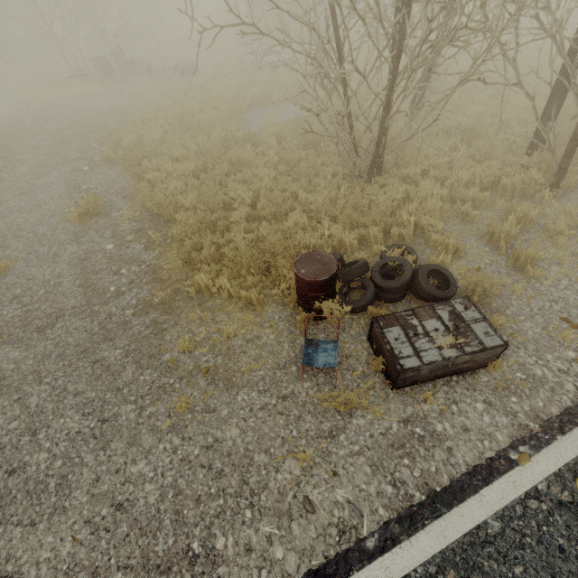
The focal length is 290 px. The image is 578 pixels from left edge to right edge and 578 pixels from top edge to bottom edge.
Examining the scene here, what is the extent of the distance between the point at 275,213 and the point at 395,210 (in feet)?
8.31

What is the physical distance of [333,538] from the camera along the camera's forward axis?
2615mm

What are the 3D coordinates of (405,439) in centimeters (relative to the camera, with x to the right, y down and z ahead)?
(126, 164, 314)

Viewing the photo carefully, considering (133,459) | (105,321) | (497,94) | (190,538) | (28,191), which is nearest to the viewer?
(190,538)

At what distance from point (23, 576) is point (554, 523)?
4758 mm

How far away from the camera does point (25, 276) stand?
19.3ft

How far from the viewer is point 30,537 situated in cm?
285

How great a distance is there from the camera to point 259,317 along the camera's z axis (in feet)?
14.4

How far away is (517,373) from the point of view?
352 centimetres

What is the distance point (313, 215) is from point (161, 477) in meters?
5.32

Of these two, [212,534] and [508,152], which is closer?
[212,534]

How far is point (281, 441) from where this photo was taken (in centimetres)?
324

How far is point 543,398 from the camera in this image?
3.28 meters

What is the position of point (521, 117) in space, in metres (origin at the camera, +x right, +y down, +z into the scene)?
(6.38, -4.70, 7.93)

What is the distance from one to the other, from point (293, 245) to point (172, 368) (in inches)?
116

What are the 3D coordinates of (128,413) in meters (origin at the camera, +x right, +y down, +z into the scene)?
(-2.00, 1.55, 3.61)

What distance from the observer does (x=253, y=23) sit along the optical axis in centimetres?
487

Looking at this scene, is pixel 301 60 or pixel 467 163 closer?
pixel 467 163

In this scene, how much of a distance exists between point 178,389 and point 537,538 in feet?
12.6

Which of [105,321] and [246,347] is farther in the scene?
[105,321]

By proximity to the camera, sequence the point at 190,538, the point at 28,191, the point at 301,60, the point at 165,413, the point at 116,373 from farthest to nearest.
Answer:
the point at 301,60, the point at 28,191, the point at 116,373, the point at 165,413, the point at 190,538

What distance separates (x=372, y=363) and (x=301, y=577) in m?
2.20

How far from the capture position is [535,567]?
2.29 metres
